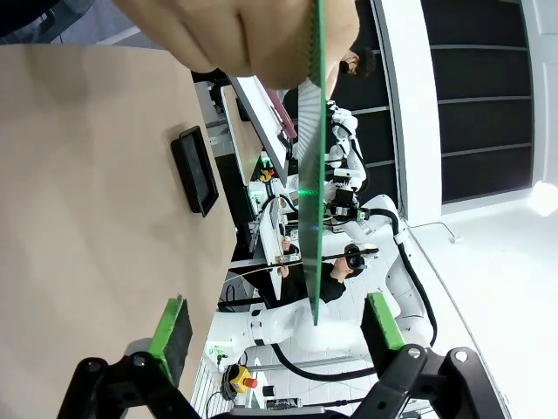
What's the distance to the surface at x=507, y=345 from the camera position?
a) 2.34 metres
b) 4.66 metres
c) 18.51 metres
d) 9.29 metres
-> a
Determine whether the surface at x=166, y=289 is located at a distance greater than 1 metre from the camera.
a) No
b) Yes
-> a
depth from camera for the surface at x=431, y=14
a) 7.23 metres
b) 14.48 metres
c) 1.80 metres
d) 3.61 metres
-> d
